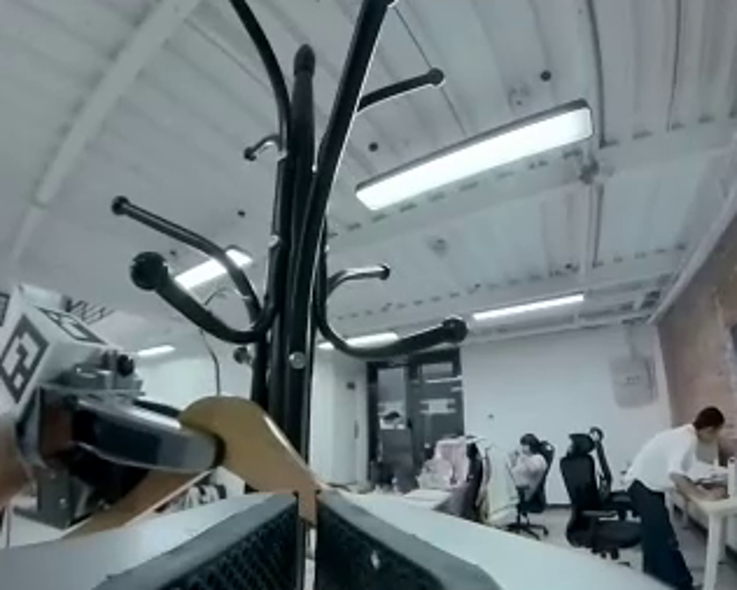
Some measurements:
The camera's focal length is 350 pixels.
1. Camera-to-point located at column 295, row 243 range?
0.26 metres.
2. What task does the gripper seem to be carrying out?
Handling a wooden clothes hanger
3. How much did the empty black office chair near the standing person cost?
Can't tell from the photo
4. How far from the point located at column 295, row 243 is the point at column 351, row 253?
2.76 metres.
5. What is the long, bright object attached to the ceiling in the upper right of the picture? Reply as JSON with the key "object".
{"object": "ceiling light"}
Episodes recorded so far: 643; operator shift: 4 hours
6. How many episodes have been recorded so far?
So far, 643 episodes have been recorded.
